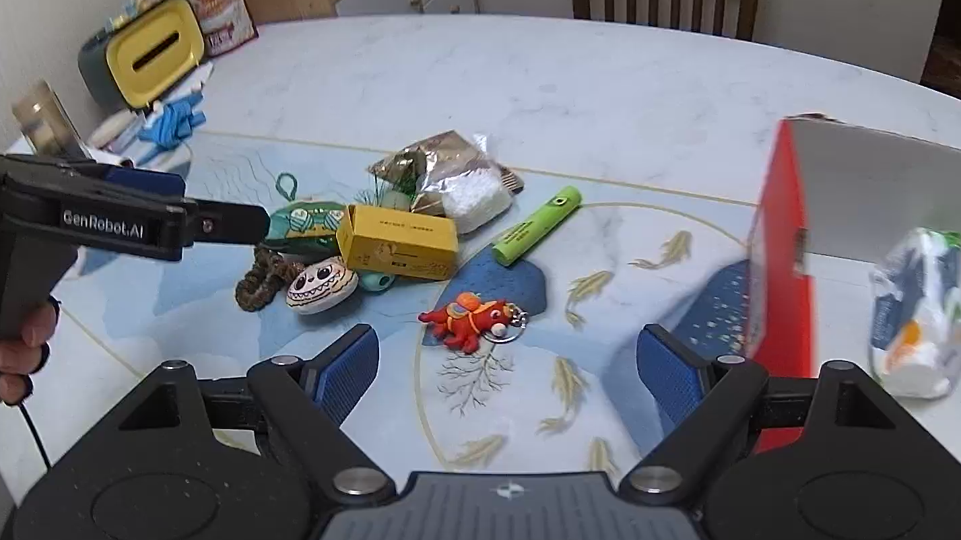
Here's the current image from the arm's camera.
breadth of the yellow box: 42 mm
approx. length of the yellow box: 81 mm
point-to-point distance the yellow box at (376, 238)–the green tube at (545, 220): 120 mm
lens-to-green tube at (545, 220) distance: 358 mm
the yellow box camera distance: 310 mm
